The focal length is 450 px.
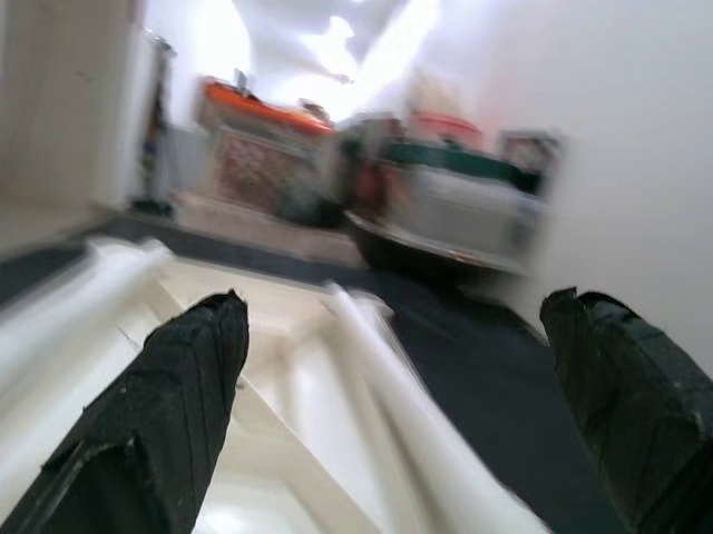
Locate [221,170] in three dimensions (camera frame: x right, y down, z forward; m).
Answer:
(-0.376, -0.256, 1.239)

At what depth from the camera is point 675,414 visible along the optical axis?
0.065 meters

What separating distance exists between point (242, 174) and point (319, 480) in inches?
41.56

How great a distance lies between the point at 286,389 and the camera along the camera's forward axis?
1.337 ft

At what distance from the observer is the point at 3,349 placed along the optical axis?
27.7 centimetres

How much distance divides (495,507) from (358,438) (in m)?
0.149

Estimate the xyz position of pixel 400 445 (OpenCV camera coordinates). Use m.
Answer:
(0.033, 0.141, 0.349)

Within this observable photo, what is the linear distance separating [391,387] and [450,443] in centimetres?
9.7

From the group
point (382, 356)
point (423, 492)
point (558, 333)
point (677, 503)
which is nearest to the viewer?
point (677, 503)

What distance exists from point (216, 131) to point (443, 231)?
695 mm

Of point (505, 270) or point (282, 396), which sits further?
point (505, 270)

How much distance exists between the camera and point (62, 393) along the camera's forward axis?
0.313 meters

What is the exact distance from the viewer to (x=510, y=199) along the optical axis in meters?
0.905

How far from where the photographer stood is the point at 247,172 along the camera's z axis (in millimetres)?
1237

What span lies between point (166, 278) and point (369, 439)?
0.311m

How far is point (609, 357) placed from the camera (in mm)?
79

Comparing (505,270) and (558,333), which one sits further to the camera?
(505,270)

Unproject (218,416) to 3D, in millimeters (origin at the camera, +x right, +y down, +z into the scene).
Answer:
(-26, 29, 84)

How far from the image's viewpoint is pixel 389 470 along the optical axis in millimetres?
340

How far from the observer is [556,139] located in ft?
3.111

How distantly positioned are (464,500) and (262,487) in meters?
0.135

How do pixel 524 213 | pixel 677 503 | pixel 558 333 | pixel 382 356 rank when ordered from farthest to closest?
pixel 524 213
pixel 382 356
pixel 558 333
pixel 677 503

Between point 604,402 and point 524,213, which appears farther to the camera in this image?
point 524,213
